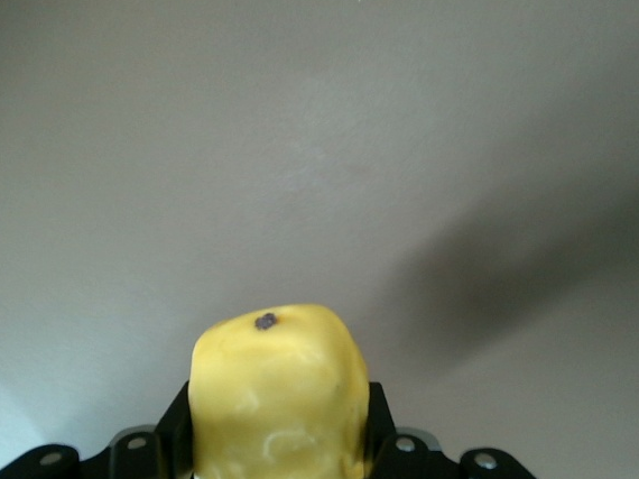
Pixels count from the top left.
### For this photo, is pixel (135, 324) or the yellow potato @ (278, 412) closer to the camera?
The yellow potato @ (278, 412) is nearer.

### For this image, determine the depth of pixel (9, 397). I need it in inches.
Looks like 17.6 in.

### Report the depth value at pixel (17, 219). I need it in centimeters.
38.9 cm from the camera.

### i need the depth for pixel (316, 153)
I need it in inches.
Somewhere near 11.3 in.

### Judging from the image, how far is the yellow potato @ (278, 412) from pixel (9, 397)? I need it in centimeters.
Around 47.2 cm, point to point.

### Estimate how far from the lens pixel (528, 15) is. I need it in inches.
Pixel (528, 15) sits about 9.1 in away.

